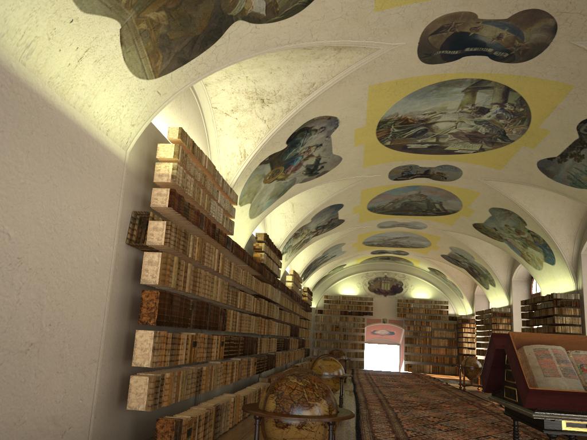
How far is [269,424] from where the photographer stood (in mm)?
5437

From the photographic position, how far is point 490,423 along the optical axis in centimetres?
1218

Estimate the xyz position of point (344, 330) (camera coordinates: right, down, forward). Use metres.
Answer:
(3.47, 6.86, 34.79)

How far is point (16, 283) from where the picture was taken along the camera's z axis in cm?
487

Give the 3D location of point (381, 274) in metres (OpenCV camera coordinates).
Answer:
(6.26, 3.17, 36.14)

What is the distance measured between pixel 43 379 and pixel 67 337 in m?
0.56

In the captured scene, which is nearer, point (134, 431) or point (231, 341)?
point (134, 431)

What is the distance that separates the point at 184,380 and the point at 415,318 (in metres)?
28.3

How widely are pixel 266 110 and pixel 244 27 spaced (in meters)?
3.32

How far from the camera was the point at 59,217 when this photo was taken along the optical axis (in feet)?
18.2

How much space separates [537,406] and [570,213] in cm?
1440

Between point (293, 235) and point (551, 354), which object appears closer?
point (551, 354)

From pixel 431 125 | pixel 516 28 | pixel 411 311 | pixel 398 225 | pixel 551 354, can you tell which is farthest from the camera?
pixel 411 311

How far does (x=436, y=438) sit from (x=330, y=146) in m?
7.54

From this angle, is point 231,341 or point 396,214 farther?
point 396,214

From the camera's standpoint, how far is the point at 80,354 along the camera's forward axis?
606cm

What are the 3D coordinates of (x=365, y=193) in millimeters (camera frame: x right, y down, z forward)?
(2702, -1383, 19088)

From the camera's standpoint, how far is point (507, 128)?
13076mm

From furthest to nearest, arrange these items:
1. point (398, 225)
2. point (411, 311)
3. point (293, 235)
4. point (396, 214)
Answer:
point (411, 311), point (398, 225), point (396, 214), point (293, 235)

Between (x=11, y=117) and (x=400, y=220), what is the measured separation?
20849 mm

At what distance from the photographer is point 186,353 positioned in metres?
8.23

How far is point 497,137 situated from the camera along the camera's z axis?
1368 centimetres

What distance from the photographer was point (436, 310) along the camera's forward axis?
34.4m
